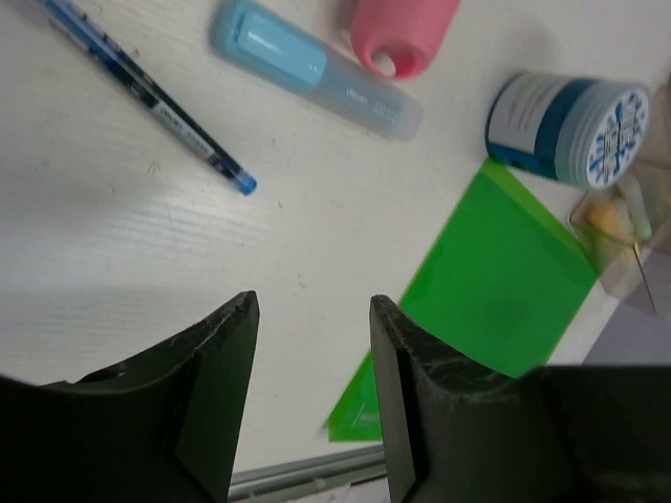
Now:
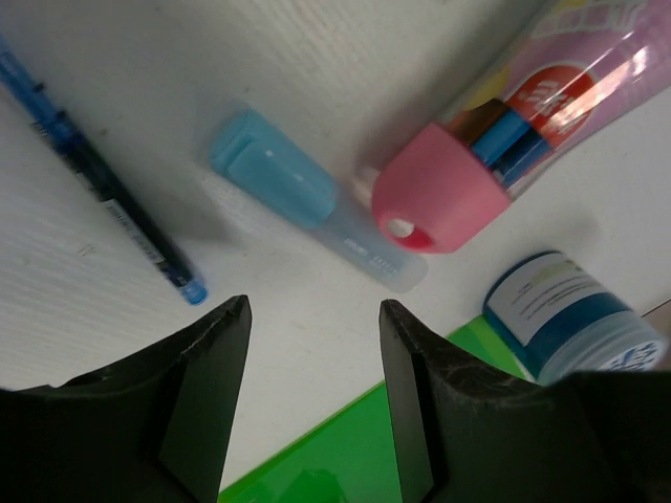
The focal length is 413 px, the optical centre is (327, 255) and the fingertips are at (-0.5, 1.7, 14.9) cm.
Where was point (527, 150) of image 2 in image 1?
out of view
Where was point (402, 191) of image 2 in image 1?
[374, 9]
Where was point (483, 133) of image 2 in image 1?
out of view
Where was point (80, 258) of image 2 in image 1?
[150, 177]
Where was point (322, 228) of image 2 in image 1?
[325, 88]
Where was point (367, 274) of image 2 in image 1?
[375, 132]
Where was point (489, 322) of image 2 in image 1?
[497, 159]
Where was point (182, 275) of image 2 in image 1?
[232, 166]
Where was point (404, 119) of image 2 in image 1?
out of view
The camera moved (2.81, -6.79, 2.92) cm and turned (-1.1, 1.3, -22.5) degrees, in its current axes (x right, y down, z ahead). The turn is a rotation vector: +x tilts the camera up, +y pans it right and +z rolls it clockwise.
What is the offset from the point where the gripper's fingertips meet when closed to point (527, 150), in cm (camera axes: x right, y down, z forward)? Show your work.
Match in image 1: out of view, so can't triangulate
Estimated depth ≈ 13.5 cm
Right of the camera = (x - centre x) × depth / focal length = (527 - 327) × 13.5 / 413 = 6.5 cm
Down from the camera = (y - centre y) × depth / focal length = (150 - 255) × 13.5 / 413 = -3.4 cm
Offset = (right, down, depth) - fingertips = (6.5, -3.4, 13.5) - (-0.5, 1.7, 14.9) = (7.0, -5.1, -1.4) cm
Between the fingers? no
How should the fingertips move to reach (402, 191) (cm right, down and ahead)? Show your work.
Match in image 1: (374, 9)
Lens distortion: small
Corrected for the turn = (374, 9) rotated by (1.1, -1.3, 22.5) degrees = (458, 35)
Parallax in y = 35 - 191 = -156 px
Pixels from centre = 35 - 255 = -220 px
Depth = (focal length × move down - pixels from centre × move ahead) / parallax = (413 × (-6.79) - (-220) × 2.92) / (-156) = (-2804.27 - (-642.4)) / (-156) = -2161.87 / (-156) = 13.9 cm
Right of the camera = (x - centre x) × depth / focal length = (402 - 327) × 13.9 / 413 = 2.5 cm
Down from the camera = (y - centre y) × depth / focal length = (191 - 255) × 13.9 / 413 = -2.2 cm
Offset = (right, down, depth) - fingertips = (2.5, -2.2, 13.9) - (-0.5, 1.7, 14.9) = (3.0, -3.9, -1.0) cm
Between the fingers? no
